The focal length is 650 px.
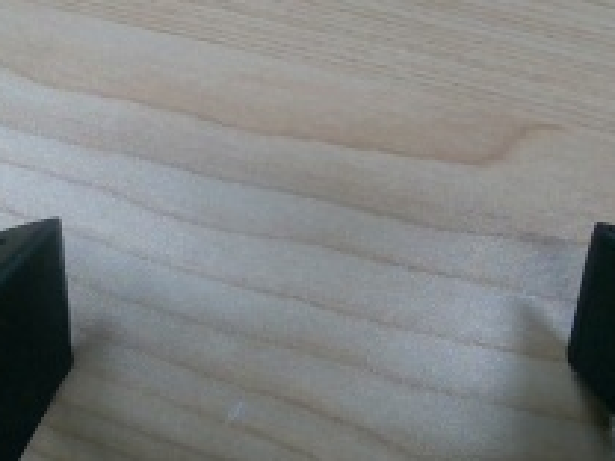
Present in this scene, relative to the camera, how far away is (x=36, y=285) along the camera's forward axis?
85mm

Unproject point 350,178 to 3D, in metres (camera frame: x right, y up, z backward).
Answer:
(0.009, 0.011, -0.143)

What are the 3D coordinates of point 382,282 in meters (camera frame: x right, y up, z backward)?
(0.015, -0.011, -0.136)

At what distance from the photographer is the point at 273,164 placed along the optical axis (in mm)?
144

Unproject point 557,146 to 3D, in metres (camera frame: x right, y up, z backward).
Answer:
(0.055, 0.019, -0.147)

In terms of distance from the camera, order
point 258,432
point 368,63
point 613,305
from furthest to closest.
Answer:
1. point 368,63
2. point 258,432
3. point 613,305

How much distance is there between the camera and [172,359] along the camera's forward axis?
130 mm

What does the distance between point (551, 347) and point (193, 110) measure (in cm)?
9.2

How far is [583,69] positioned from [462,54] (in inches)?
1.09

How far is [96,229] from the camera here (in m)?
0.139

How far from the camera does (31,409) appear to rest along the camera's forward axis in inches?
3.31

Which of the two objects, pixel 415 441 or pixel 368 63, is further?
pixel 368 63

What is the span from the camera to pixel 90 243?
0.452ft

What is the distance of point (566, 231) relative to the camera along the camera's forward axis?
14.0 cm

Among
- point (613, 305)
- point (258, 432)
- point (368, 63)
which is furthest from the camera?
point (368, 63)

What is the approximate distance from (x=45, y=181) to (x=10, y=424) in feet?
0.251

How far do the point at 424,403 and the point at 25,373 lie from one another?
77 mm

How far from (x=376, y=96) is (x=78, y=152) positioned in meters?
0.070

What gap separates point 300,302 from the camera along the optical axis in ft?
0.440

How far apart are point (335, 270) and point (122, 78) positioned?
0.227 feet

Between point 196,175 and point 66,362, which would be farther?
point 196,175

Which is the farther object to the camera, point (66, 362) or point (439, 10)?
point (439, 10)

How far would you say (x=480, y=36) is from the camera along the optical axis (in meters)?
0.157
